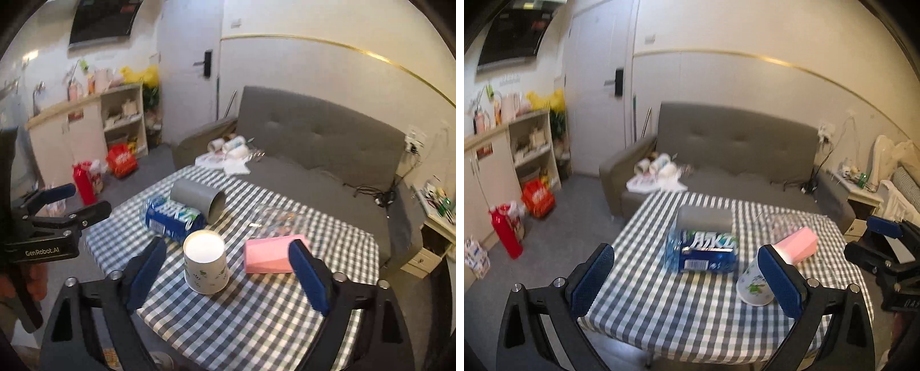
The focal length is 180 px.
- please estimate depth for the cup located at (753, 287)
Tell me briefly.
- The z-distance from the camera to the cup located at (753, 287) is 0.21 m.
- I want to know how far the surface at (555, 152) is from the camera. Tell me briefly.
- From the viewpoint of this photo, the surface at (555, 152) is 1.51 m away.
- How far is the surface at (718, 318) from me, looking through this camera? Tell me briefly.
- The surface at (718, 318) lies at roughly 0.21 m from the camera.
